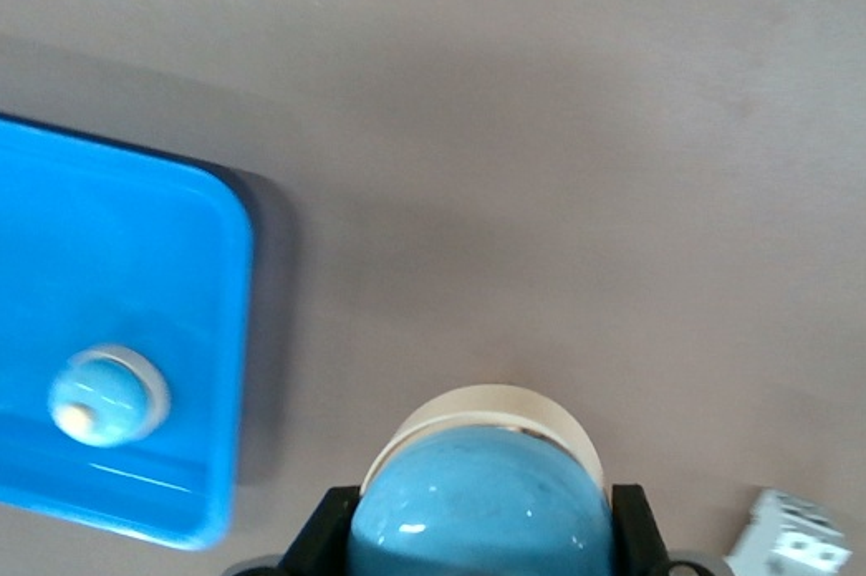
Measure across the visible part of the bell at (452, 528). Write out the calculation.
Real size ≈ 5.4 cm
Opposite edges: (351, 528), (611, 528)
Size in pixels = 611 - 351 = 260 px
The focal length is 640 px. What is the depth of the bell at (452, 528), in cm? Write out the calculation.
Distance = focal length * real size / size in pixels = 640 * 5.4 / 260 = 13.3 cm
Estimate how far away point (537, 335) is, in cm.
38.5
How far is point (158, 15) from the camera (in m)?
0.353
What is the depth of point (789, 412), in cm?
38.1
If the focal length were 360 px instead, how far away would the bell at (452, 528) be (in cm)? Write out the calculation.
Distance = focal length * real size / size in pixels = 360 * 5.4 / 260 = 7.5 cm
